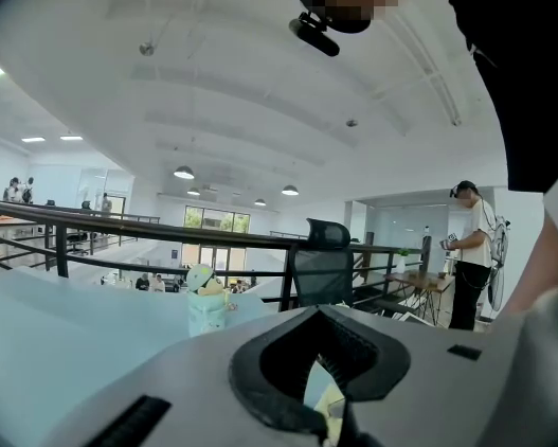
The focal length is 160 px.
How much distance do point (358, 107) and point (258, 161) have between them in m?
3.629

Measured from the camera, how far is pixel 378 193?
146.31 inches

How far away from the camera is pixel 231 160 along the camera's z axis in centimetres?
512.4

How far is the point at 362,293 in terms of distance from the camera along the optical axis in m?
1.512

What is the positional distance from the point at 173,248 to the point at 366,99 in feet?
27.441

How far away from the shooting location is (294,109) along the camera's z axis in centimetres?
319.5

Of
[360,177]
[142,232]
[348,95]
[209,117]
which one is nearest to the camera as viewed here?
[142,232]

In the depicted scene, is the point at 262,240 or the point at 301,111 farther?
the point at 301,111

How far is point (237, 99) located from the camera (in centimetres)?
289.3

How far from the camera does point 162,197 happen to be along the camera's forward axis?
5.557 metres

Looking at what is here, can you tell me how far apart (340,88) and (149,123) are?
15.912ft

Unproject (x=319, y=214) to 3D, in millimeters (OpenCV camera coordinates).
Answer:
(1409, -322, 5440)

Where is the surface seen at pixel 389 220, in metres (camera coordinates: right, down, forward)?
(3.372, -0.100, 4.270)

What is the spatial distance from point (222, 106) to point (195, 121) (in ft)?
3.384

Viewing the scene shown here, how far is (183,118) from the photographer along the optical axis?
10.950 ft

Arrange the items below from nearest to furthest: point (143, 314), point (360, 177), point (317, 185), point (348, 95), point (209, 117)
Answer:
1. point (143, 314)
2. point (348, 95)
3. point (209, 117)
4. point (360, 177)
5. point (317, 185)

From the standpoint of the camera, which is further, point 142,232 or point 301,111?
point 301,111

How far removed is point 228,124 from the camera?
373.6 centimetres

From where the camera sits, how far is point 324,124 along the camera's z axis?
3516 mm

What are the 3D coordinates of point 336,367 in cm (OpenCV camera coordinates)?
(3.0, 7.7, 6.4)

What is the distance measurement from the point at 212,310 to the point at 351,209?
16.970ft

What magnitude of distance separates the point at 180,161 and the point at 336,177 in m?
5.421

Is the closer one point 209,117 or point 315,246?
point 315,246
